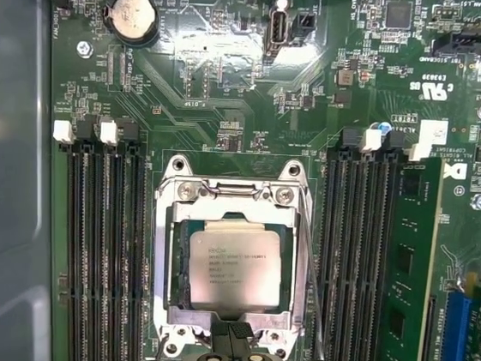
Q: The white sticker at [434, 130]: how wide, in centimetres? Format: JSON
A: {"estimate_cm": 1.3}
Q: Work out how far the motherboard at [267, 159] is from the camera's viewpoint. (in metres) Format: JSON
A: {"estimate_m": 0.166}
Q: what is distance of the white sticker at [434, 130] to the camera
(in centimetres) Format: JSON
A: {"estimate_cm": 16.3}
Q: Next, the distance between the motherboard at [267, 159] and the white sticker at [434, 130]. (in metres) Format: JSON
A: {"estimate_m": 0.082}
